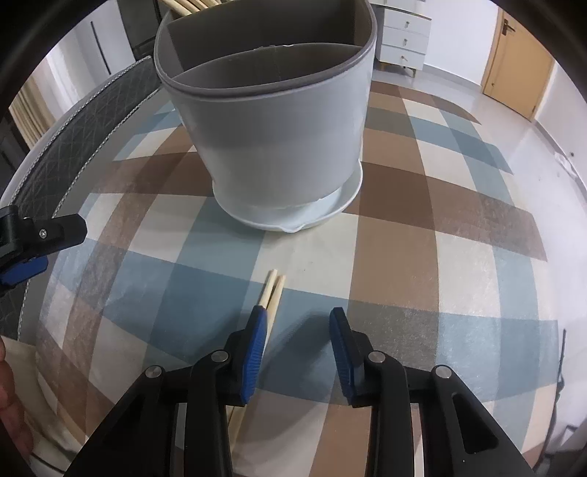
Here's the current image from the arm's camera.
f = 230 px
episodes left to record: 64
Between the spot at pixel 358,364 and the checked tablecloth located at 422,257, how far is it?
10.2cm
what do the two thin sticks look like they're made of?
They look like they're made of light wood or bamboo.
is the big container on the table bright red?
no, it's grey
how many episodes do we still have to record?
64 episodes
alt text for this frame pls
A black gripper reaches toward two thin sticks on a checked table next to a grey container.
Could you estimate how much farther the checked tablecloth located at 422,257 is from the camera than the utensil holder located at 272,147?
5.5cm
